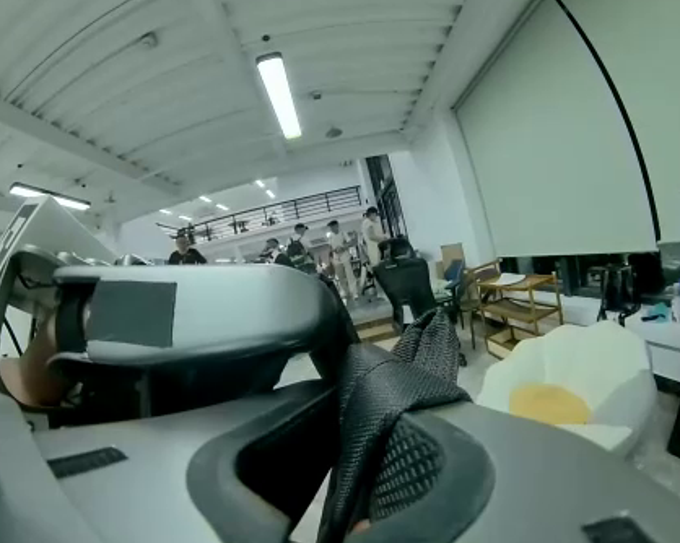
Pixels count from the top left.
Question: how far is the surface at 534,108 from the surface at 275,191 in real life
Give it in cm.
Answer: Roughly 386.3 cm

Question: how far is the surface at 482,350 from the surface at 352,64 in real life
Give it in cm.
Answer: Roughly 287.5 cm

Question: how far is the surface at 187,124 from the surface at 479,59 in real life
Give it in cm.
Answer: Roughly 290.6 cm

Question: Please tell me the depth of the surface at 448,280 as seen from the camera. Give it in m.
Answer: Roughly 2.858 m

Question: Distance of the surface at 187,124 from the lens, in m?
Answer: Roughly 2.105 m

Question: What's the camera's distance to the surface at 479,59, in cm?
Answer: Roughly 154.3 cm

